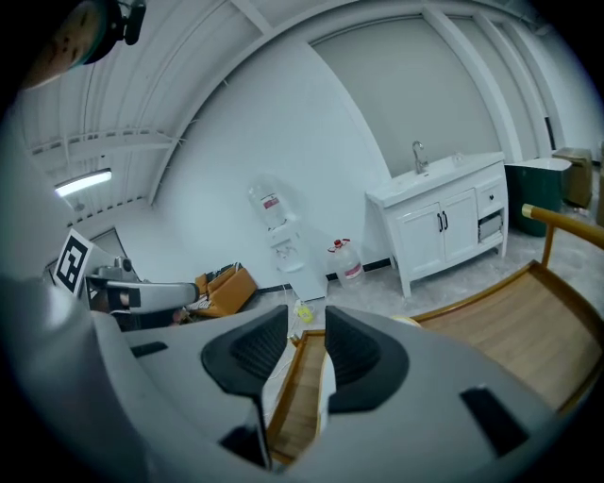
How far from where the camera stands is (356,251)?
1.419 metres

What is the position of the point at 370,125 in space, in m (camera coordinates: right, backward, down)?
(0.560, -0.986, -0.982)

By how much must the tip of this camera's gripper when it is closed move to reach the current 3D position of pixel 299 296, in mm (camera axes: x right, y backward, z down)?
(-67, -1390, 596)

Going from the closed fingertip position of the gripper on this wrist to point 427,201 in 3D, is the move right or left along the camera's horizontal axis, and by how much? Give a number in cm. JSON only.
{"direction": "right", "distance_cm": 69.1}

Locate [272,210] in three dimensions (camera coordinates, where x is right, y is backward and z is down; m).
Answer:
(-0.317, -1.287, -0.254)

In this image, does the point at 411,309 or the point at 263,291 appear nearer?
the point at 411,309

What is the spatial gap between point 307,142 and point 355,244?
1.087 metres

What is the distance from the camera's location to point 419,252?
2.537 ft

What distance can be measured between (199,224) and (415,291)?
2.938 metres

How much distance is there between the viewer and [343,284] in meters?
1.362

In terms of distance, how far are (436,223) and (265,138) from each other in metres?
1.611

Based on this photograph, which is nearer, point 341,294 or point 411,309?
point 411,309

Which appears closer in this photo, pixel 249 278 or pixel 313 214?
pixel 313 214

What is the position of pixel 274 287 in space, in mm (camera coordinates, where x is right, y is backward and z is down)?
(-478, -2014, 733)

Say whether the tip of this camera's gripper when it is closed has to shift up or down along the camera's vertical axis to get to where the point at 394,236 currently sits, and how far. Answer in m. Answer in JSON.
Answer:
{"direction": "up", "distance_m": 0.063}

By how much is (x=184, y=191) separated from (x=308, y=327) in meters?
2.714

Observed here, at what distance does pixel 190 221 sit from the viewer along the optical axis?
82.57 inches

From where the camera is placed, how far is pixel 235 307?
1.687m

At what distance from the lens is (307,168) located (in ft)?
4.104

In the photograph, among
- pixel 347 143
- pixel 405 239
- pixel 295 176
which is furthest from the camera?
pixel 295 176

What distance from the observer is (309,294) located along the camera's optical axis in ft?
4.794

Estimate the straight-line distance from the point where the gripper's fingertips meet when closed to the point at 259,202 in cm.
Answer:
127.7

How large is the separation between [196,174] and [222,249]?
47.91 inches

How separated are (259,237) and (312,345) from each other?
5.195 ft

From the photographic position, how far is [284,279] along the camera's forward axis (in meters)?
1.906

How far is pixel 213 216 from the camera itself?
6.061 ft

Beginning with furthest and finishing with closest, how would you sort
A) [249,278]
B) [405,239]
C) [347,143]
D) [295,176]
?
1. [249,278]
2. [295,176]
3. [347,143]
4. [405,239]
